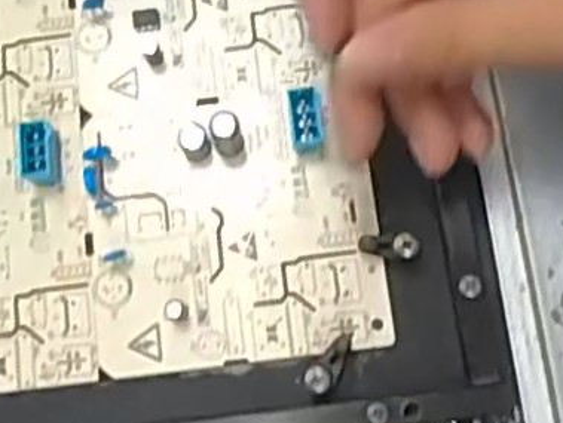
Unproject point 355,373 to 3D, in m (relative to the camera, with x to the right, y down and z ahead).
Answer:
(0.024, 0.052, 0.307)

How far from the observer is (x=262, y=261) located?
31.6 cm

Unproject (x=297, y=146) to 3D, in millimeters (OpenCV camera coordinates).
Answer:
(6, -22, 318)

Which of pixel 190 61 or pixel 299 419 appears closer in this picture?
pixel 299 419

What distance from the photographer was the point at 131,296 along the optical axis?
0.314 meters

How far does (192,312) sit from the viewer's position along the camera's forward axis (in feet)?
1.027

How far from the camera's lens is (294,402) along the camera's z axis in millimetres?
302

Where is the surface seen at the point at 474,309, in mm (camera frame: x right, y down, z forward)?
(62, 32, 308)

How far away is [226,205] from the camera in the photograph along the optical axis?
1.048 feet

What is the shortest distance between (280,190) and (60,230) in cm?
7.6

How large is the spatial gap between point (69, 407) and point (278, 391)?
0.068m

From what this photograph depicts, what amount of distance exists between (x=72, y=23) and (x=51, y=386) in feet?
0.417

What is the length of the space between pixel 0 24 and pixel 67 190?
6.7 cm

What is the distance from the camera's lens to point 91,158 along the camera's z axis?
0.313m

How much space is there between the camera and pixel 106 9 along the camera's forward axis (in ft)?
1.094

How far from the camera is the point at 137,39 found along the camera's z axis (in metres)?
0.330

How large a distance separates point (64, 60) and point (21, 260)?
0.237 feet

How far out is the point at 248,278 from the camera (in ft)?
1.033

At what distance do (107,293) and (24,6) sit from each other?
10.9cm
